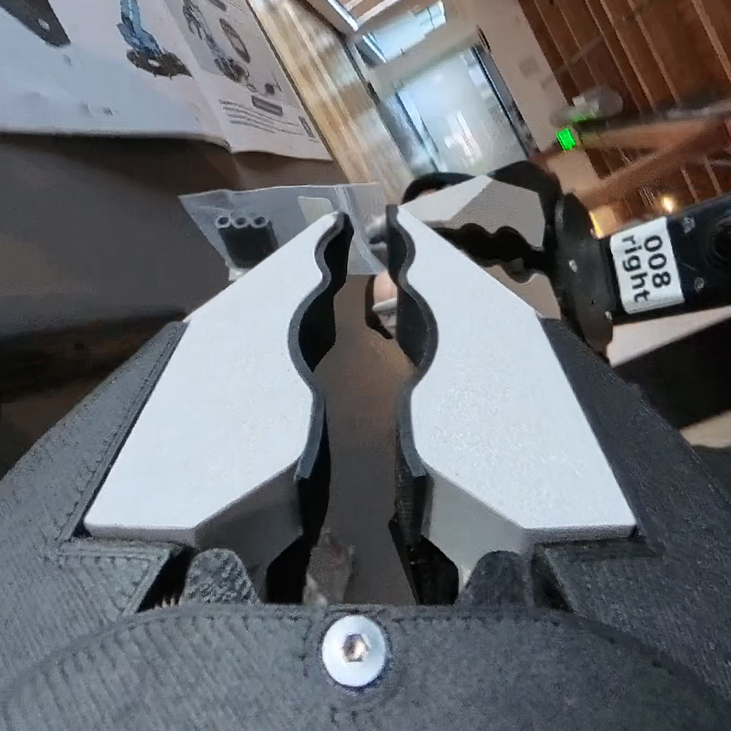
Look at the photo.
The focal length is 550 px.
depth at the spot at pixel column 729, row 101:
4030 mm
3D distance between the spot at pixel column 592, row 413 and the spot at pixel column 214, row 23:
385 mm
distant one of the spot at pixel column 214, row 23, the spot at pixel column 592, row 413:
The spot at pixel column 214, row 23
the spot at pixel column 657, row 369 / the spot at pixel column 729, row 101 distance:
2233 mm
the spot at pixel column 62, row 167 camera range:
165 mm
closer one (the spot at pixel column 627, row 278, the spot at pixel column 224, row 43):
The spot at pixel column 627, row 278
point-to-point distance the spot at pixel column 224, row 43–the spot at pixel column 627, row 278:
295 mm
